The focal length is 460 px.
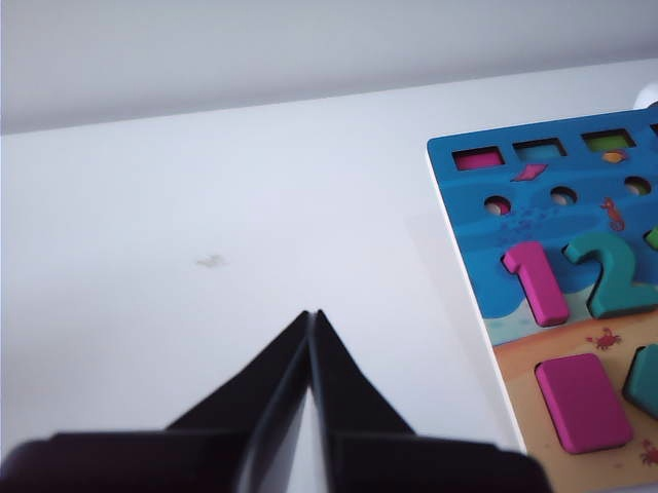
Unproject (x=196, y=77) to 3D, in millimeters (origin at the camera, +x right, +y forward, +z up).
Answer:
(-154, 517, 189)

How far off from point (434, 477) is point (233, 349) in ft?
0.654

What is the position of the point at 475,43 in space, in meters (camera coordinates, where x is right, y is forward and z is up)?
(0.157, 0.528, 0.232)

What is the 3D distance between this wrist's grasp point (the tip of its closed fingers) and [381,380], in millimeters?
96

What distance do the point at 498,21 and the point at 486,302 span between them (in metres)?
0.428

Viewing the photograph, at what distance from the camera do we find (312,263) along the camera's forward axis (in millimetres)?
291

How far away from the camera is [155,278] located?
293mm

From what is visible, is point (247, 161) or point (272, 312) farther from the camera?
point (247, 161)

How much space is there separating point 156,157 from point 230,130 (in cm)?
7.8

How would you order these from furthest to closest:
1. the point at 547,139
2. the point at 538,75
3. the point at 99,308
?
the point at 538,75 → the point at 99,308 → the point at 547,139

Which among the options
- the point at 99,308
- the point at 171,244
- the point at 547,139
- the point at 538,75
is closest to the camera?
the point at 547,139

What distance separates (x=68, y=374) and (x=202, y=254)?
0.104 metres

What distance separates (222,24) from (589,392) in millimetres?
471

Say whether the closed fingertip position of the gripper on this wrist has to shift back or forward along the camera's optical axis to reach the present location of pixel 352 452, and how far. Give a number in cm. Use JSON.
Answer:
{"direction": "back", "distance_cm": 7.8}

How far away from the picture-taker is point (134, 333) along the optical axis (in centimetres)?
25.9

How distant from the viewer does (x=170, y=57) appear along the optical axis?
499mm

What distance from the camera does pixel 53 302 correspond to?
285 mm

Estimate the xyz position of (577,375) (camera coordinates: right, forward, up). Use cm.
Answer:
(9.2, 17.8, -4.8)

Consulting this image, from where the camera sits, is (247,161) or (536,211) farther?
(247,161)

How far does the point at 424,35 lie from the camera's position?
0.515m

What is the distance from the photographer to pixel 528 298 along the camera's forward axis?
0.203m

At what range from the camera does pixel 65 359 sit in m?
0.248

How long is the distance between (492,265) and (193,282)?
0.176m

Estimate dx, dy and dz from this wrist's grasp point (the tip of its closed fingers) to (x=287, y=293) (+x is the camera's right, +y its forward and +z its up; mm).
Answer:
(-23, 135, -6)

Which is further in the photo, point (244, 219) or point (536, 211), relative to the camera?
point (244, 219)

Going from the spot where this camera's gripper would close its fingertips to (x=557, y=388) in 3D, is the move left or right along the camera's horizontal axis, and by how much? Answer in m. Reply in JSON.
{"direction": "right", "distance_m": 0.089}

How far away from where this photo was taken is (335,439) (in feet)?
0.208
